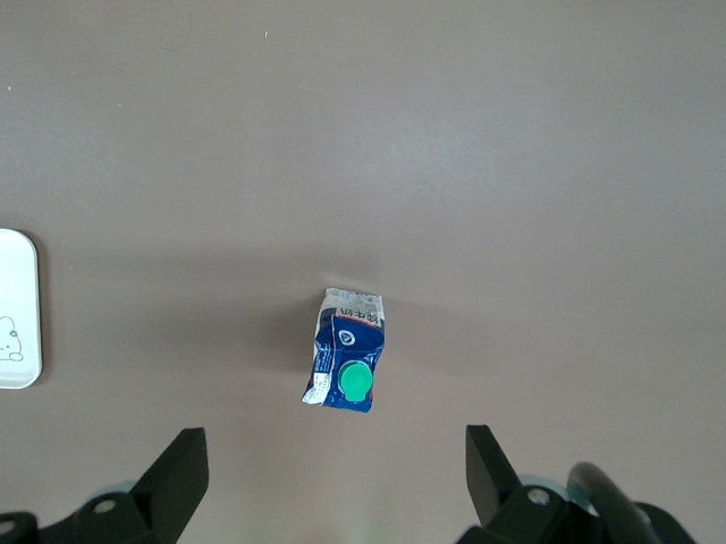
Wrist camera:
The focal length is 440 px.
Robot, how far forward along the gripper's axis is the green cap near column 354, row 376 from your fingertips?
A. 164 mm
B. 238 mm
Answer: B
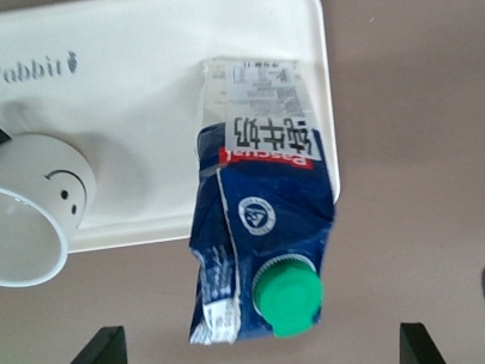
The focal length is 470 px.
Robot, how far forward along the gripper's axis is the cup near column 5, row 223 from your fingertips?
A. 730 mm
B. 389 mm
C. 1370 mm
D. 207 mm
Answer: D
